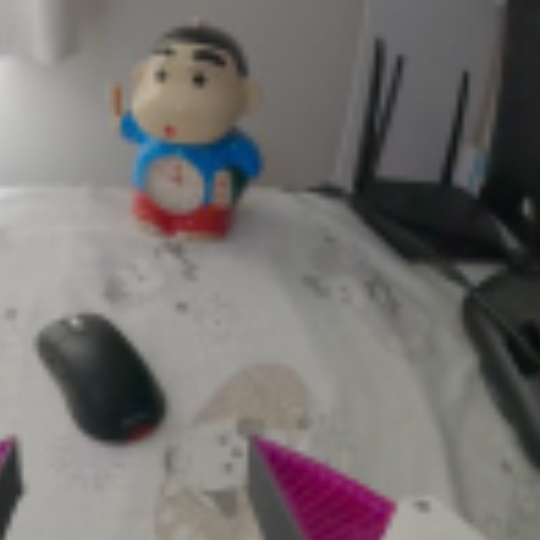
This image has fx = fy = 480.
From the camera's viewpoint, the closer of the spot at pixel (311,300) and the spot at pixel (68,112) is the spot at pixel (311,300).
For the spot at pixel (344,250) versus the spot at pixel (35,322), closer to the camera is the spot at pixel (35,322).
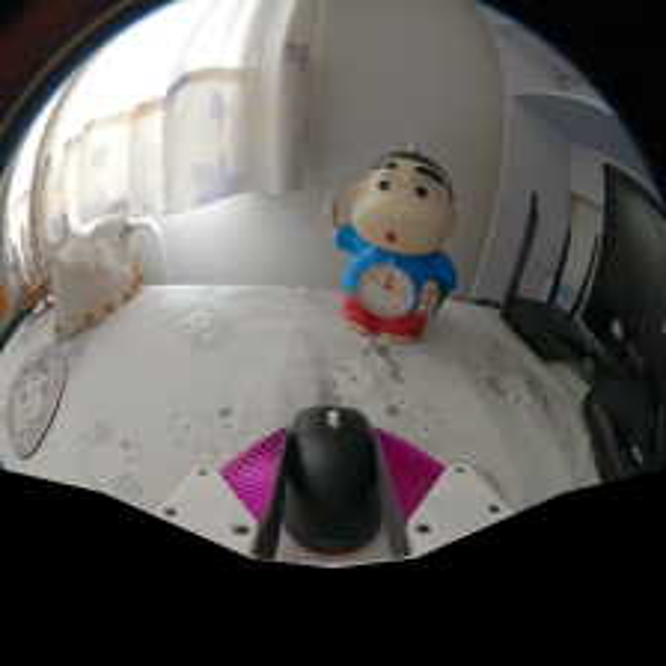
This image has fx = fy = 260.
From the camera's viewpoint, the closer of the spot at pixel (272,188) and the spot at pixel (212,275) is the spot at pixel (272,188).
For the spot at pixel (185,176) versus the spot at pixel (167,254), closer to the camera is the spot at pixel (185,176).
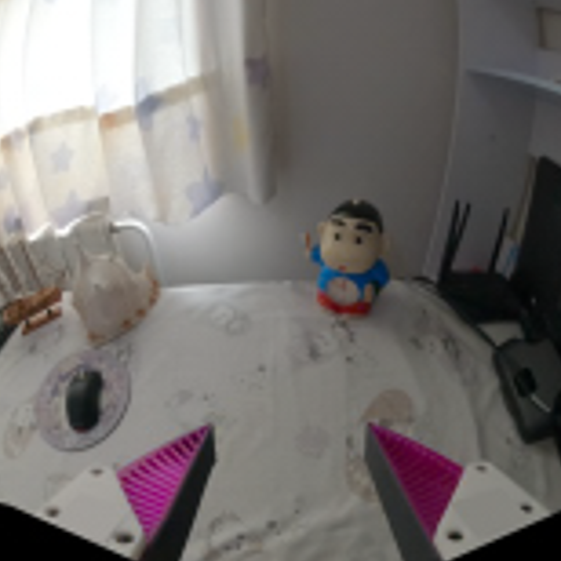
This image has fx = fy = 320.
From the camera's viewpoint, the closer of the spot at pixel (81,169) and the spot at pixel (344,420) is the spot at pixel (344,420).
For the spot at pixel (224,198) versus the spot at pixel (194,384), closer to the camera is the spot at pixel (194,384).
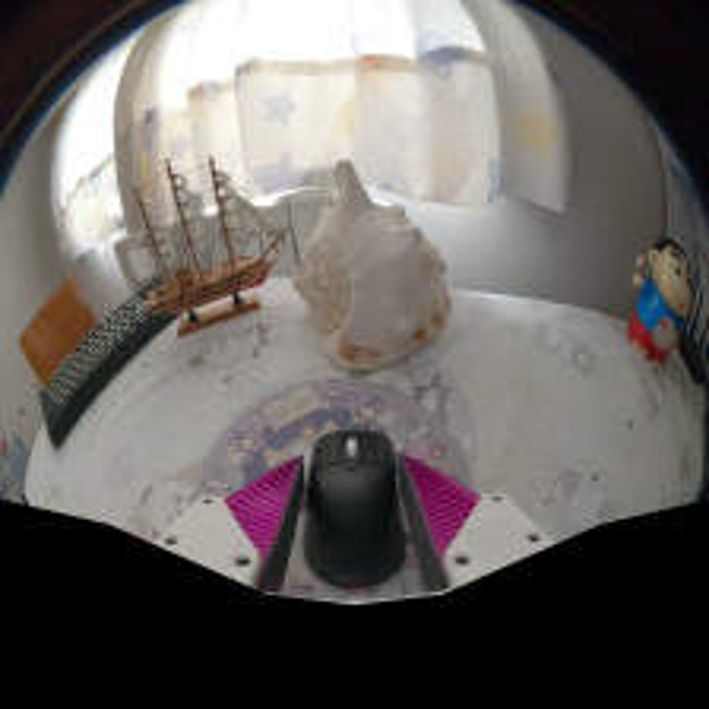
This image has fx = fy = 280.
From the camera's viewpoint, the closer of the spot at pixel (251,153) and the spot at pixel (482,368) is the spot at pixel (482,368).
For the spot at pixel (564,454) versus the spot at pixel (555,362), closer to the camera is the spot at pixel (564,454).
